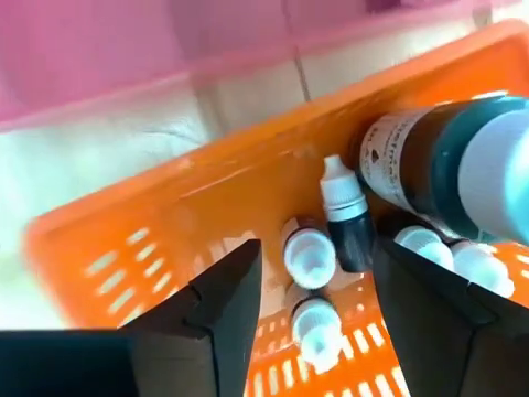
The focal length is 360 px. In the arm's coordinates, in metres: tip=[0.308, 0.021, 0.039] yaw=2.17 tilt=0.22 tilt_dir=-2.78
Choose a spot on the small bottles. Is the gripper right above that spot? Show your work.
Small bottles: at (339, 215)
Going straight down, the gripper lands at: (319, 243)
Gap right in the image ≈ 0.010 m
Gap up in the image ≈ 0.006 m
Image right, in the arm's axes = (cos(yaw), sin(yaw)) = (cos(2.17), sin(2.17)) = (-0.564, 0.826)
Image up, in the arm's axes = (-sin(yaw), cos(yaw)) = (-0.826, -0.564)
Move = gap right × image right + gap up × image up = 0.010 × (-0.564, 0.826) + 0.006 × (-0.826, -0.564) = (-0.011, 0.005) m
Target = tip + move = (0.308, 0.021) + (-0.011, 0.005) = (0.297, 0.026) m
Distance to move = √((-0.011)² + 0.005²) = 0.012 m
Lined up (within 0.02 m)? 0.012 < 0.02, so yes
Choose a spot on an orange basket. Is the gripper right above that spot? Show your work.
Orange basket: at (107, 265)
Going straight down, the gripper lands at: (319, 243)
Gap right in the image ≈ -0.071 m
Gap up in the image ≈ -0.005 m
Image right, in the arm's axes = (cos(yaw), sin(yaw)) = (cos(2.17), sin(2.17)) = (-0.564, 0.826)
Image up, in the arm's axes = (-sin(yaw), cos(yaw)) = (-0.826, -0.564)
Move = gap right × image right + gap up × image up = -0.071 × (-0.564, 0.826) + (-0.005) × (-0.826, -0.564) = (0.044, -0.056) m
Target = tip + move = (0.308, 0.021) + (0.044, -0.056) = (0.352, -0.035) m
Distance to move = √(0.044² + (-0.056)²) = 0.071 m
Lined up (within 0.02 m)? 0.071 ≥ 0.02, so no
